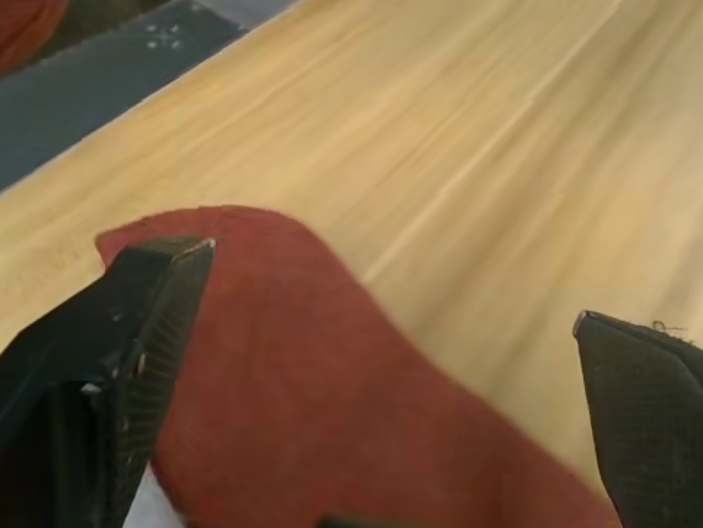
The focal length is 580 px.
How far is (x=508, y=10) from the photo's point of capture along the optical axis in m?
0.273

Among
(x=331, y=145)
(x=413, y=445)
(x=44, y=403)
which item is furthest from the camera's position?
(x=331, y=145)

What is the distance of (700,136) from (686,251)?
61mm

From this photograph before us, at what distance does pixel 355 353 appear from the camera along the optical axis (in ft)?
0.561

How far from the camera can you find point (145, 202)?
0.196m

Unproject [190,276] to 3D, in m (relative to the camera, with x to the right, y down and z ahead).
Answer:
(-0.025, 0.002, 0.090)

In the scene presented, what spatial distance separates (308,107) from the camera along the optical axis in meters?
0.235

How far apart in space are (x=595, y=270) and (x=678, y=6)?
170 mm

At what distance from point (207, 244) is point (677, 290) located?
0.538 ft

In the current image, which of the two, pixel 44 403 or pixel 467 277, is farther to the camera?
pixel 467 277

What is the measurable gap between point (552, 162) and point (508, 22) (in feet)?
0.287

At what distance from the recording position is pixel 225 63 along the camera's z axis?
0.808 ft

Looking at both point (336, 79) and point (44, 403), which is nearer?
point (44, 403)

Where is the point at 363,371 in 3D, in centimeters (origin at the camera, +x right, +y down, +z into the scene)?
(0.4, 3.1, 16.6)

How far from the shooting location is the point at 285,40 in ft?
0.844

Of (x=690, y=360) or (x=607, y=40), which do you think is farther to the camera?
(x=607, y=40)

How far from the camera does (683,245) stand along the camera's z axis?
20.2 centimetres

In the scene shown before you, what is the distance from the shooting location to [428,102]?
0.239 meters

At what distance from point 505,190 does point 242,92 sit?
0.113m

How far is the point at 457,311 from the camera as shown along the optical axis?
0.612 ft

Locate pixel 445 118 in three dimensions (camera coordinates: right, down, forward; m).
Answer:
(0.038, -0.059, 0.234)

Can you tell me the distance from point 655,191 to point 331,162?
0.404ft

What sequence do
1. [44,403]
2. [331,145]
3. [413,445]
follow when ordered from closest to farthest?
[44,403]
[413,445]
[331,145]
